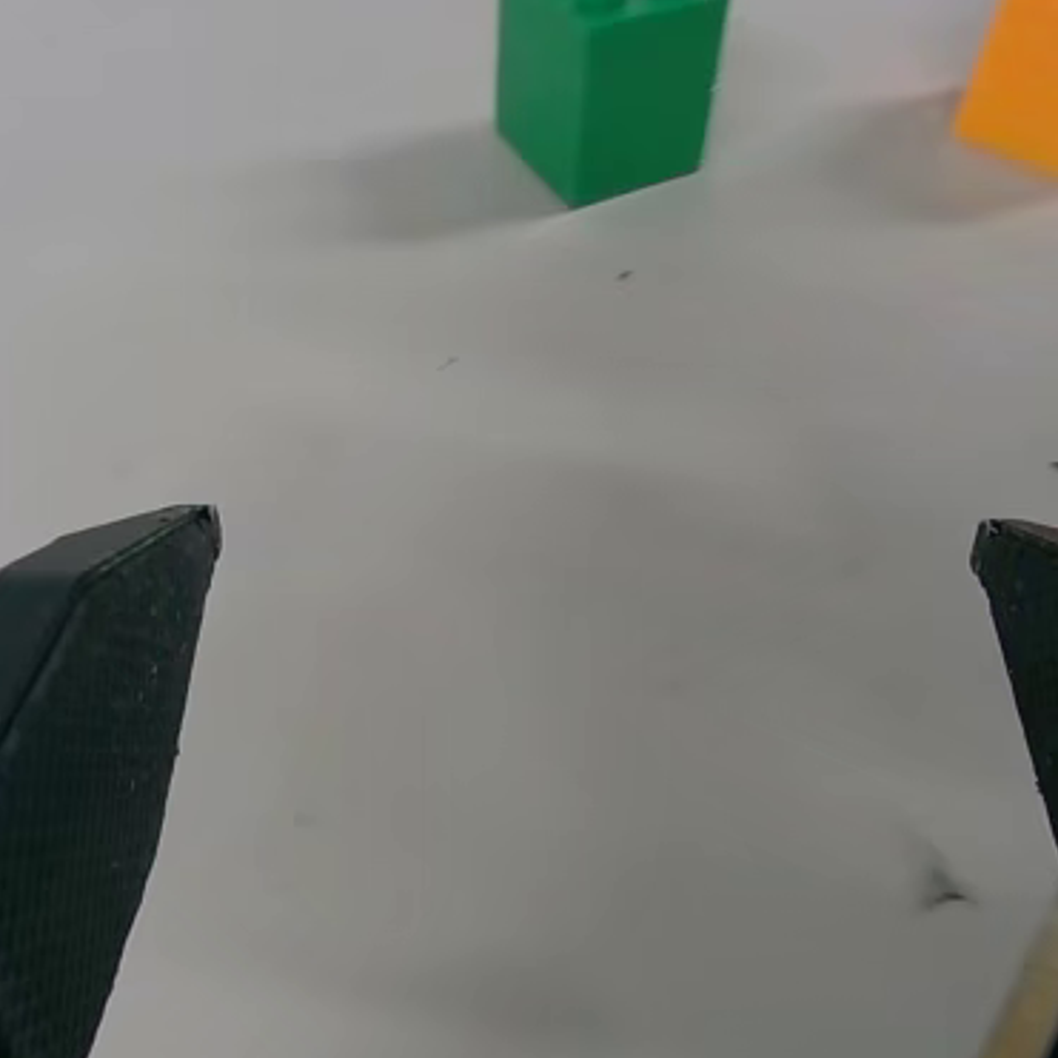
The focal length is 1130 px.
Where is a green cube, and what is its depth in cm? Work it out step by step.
Position in the image: (605, 61)
Endpoints: (496, 56), (716, 63)
Apparent size = sqrt((716 - 496)^2 + (63 - 56)^2) = 220 px
True size: about 4.3 cm
Distance = focal length * true size / apparent size = 1130 * 4.3 / 220 = 22.1 cm
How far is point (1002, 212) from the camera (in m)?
0.215
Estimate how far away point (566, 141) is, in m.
0.213
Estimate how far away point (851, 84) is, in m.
0.247
